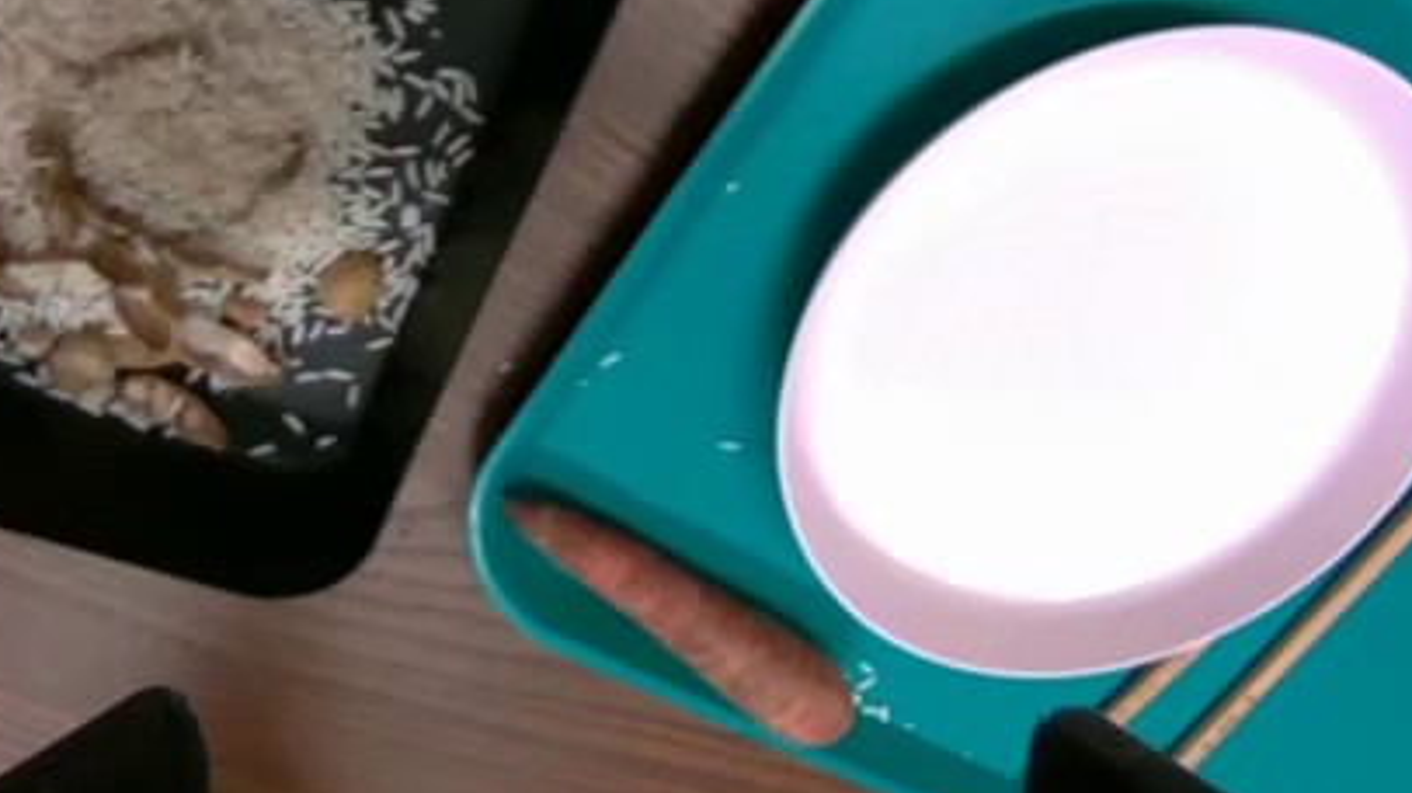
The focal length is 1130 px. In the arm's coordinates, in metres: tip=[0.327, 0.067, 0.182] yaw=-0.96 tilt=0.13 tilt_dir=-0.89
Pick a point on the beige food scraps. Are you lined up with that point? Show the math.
Beige food scraps: pixel (99, 106)
Going straight down, the gripper lands at: (521, 184)
Gap right in the picture ~ -0.085 m
Gap up in the picture ~ 0.016 m
Picture right, in the arm's axes = (cos(yaw), sin(yaw)) = (cos(-0.96), sin(-0.96)) = (0.574, -0.819)
Picture up, in the arm's axes = (-sin(yaw), cos(yaw)) = (0.819, 0.574)
Move = gap right * picture right + gap up * picture up = -0.085 * (0.574, -0.819) + 0.016 * (0.819, 0.574) = (-0.036, 0.079) m
New position = tip + move = (0.327, 0.067) + (-0.036, 0.079) = (0.291, 0.146) m
Length of the move = sqrt((-0.036)**2 + 0.079**2) = 0.087 m
Lined up (within 0.02 m)? 0.087 >= 0.02, so no
